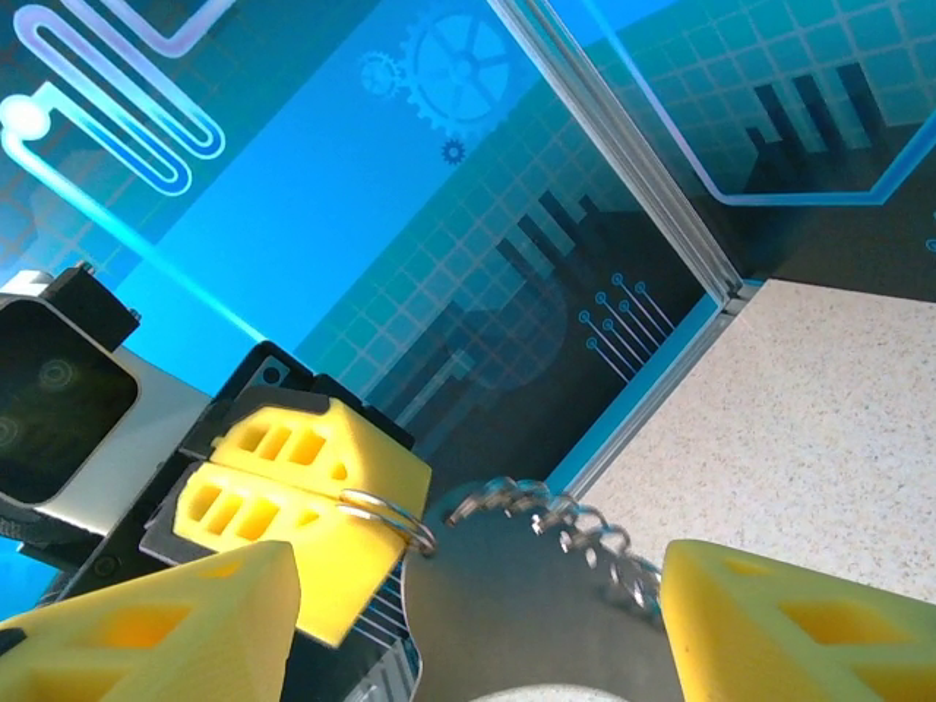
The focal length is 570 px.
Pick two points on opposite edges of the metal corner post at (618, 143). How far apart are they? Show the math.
Actual span ≈ 5.4 cm
Opposite edges: (603, 155), (638, 130)
Span in pixels = √((638 − 603)² + (155 − 130)²) = 43 px
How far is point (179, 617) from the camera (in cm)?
6.9
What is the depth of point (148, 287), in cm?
62.8
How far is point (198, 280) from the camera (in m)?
0.644
